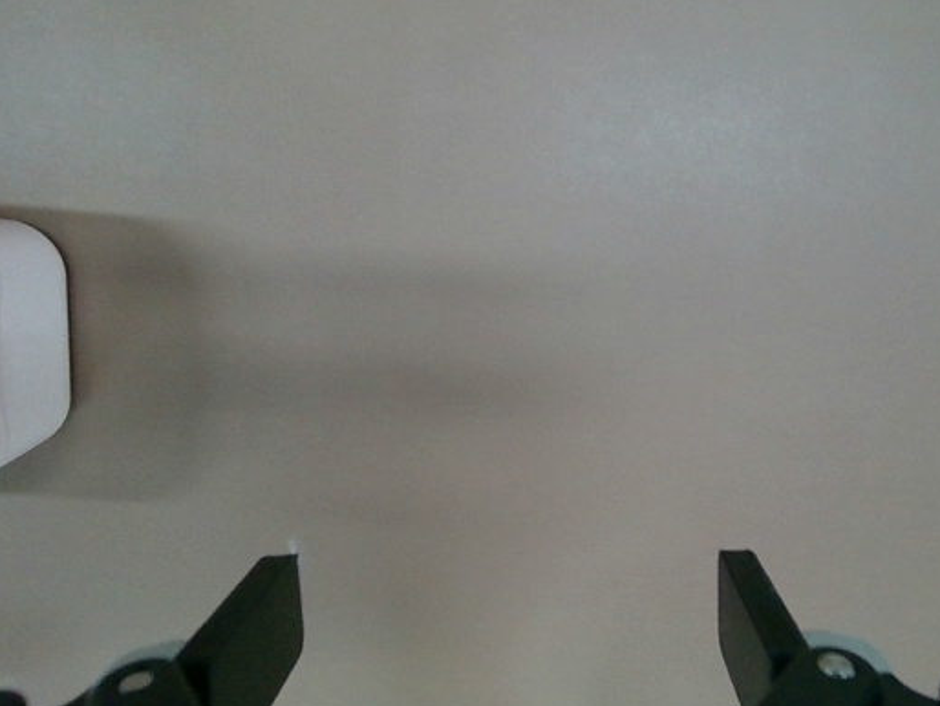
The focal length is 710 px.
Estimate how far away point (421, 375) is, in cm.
61.7
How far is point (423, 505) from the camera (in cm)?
63.8
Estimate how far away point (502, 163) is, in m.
0.585
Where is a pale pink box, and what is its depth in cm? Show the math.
Location: (13, 342)
Edges: (19, 222), (19, 456)
Size in the image = 456 - 222 = 234 px
True size ≈ 18.6 cm
Depth = focal length * true size / size in the image = 710 * 18.6 / 234 = 56.4 cm
